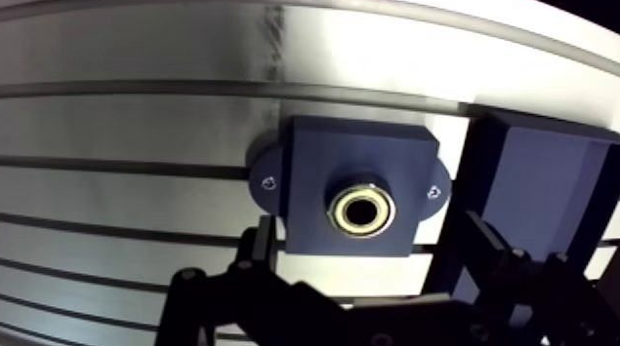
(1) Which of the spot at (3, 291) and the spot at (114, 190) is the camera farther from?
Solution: The spot at (3, 291).
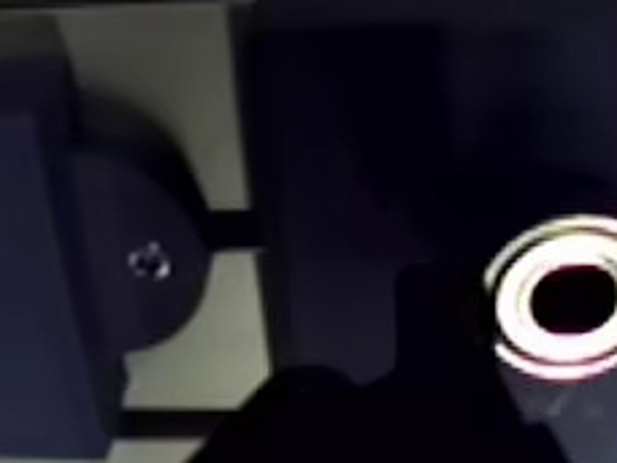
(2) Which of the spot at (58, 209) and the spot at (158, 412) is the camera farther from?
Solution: The spot at (158, 412).
